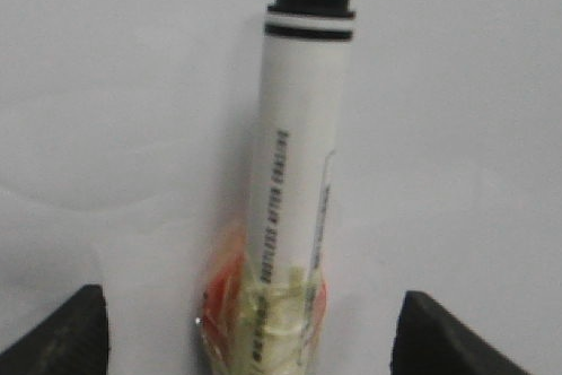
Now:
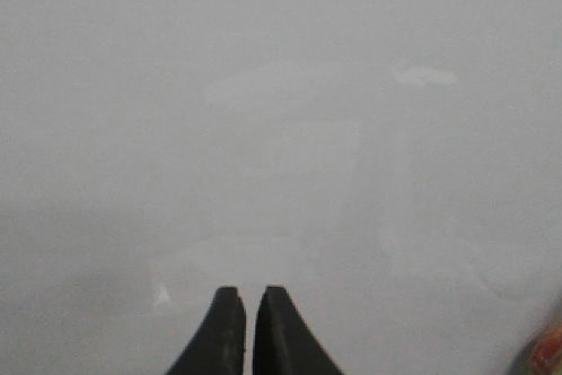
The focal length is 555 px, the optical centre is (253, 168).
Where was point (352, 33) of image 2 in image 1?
out of view
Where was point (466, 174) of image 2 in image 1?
out of view
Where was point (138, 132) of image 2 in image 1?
out of view
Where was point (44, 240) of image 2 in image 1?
out of view
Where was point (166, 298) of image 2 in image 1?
out of view
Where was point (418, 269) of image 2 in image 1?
out of view
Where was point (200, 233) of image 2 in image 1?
out of view
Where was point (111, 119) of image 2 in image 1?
out of view
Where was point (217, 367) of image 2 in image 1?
on the gripper
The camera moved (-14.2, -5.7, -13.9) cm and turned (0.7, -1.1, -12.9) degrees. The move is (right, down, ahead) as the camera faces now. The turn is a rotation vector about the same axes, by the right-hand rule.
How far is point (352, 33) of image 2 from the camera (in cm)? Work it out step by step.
Match in image 1: out of view, so can't triangulate
Estimated depth: about 18.7 cm
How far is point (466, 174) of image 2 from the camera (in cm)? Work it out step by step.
Match in image 1: out of view, so can't triangulate
Estimated depth: about 21.8 cm
